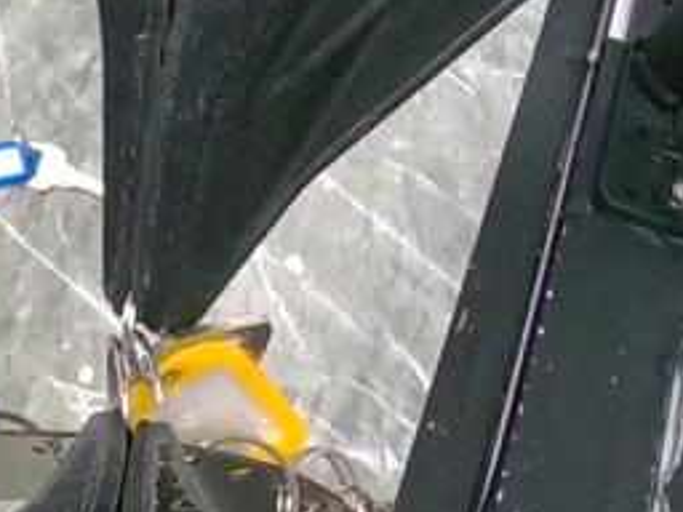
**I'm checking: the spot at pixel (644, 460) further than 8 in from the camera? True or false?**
true

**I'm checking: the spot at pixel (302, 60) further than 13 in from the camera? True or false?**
false

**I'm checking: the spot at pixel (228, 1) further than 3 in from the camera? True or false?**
true

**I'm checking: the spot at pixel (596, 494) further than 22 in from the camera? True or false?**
false

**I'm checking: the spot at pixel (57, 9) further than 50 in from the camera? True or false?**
false

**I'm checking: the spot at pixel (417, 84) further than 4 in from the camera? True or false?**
true

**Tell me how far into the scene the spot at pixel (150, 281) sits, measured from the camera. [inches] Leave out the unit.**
5.5

